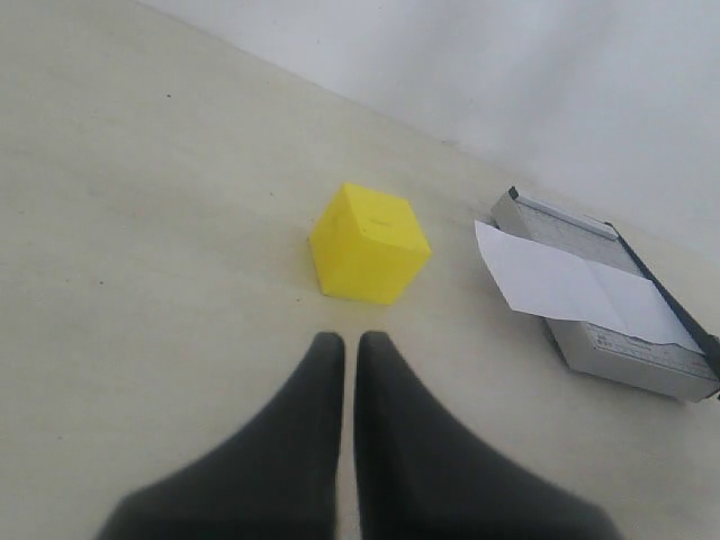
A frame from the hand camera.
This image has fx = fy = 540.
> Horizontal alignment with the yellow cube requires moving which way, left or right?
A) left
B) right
B
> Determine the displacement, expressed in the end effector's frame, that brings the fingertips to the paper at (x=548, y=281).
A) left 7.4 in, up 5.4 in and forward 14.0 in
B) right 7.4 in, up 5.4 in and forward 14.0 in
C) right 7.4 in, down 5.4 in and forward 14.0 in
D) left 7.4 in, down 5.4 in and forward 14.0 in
C
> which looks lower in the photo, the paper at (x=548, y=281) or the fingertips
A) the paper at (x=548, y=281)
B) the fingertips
B
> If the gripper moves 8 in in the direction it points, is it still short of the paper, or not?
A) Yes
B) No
A
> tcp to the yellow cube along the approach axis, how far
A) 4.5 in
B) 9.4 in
B
